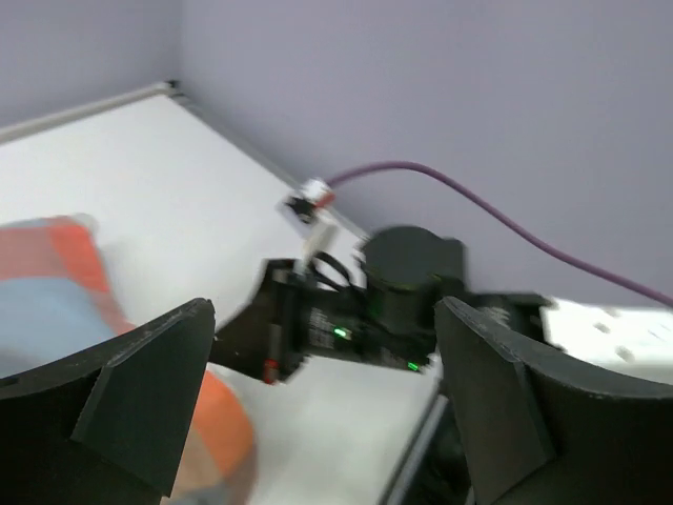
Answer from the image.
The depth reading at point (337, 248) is 67.9cm.
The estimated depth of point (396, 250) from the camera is 27.7cm.
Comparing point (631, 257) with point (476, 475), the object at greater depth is point (631, 257).
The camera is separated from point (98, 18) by 61.1cm.
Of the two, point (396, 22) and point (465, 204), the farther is point (465, 204).
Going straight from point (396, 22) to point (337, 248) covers 33.9cm.
